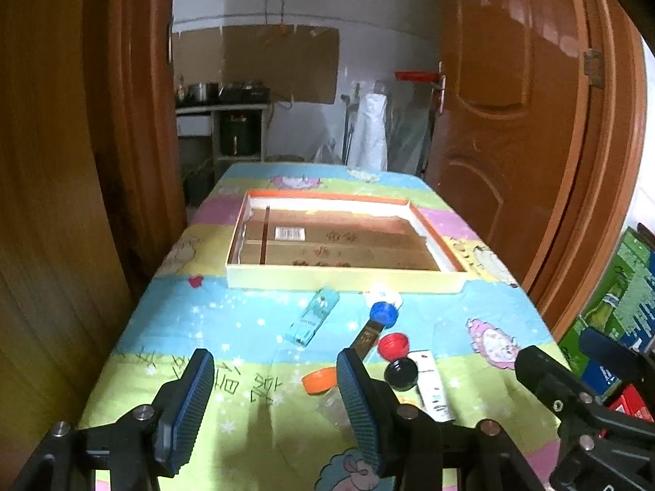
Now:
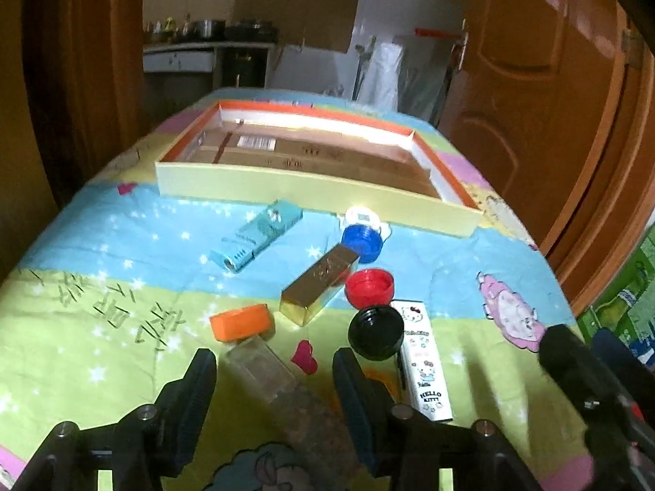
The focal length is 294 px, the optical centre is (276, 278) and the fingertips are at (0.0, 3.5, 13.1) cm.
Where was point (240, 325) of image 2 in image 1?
[323, 382]
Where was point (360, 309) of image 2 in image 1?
[390, 361]
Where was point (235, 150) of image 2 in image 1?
[275, 243]
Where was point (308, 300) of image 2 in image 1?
[358, 360]
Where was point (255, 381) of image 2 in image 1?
[338, 414]
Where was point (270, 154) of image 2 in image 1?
[303, 244]
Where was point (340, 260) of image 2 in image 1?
[373, 331]
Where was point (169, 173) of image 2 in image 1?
[237, 273]
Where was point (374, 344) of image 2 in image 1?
[400, 382]
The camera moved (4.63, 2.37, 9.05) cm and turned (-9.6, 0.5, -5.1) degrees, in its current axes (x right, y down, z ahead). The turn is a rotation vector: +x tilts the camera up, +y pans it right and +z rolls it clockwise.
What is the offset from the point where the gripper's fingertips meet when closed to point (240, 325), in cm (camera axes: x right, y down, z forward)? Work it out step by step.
Match in image 1: (323, 382)
Lens distortion: small
Without the rotation = (323, 382) rotated by (9.6, -0.5, 5.1) degrees = (311, 333)
Disparity in x = 311 - 240 = 71 px
Pixels from centre = 311 - 276 = 35 px
Depth = (focal length * move right - pixels from centre * move ahead) / disparity = (294 * 4.63 - 35 * 9.05) / 71 = (1361.22 - 316.75) / 71 = 1044.47 / 71 = 14.7 cm
Right of the camera = (x - centre x) * depth / focal length = (240 - 276) * 14.7 / 294 = -1.8 cm
Down from the camera = (y - centre y) * depth / focal length = (325 - 278) * 14.7 / 294 = 2.4 cm
Offset = (right, down, depth) - fingertips = (-1.8, 2.4, 14.7) - (0.0, 3.5, 13.1) = (-1.8, -1.1, 1.6) cm
Between the fingers? no
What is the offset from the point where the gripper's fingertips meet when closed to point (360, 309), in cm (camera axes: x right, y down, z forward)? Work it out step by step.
Match in image 1: (390, 361)
Lens distortion: too large to triangulate
Estimated depth ≈ 15.9 cm
Right of the camera ≈ 4.7 cm
Down from the camera ≈ 1.7 cm
Offset = (right, down, depth) - fingertips = (4.7, 1.7, 15.9) - (0.0, 3.5, 13.1) = (4.7, -1.8, 2.8) cm
Between the fingers? no
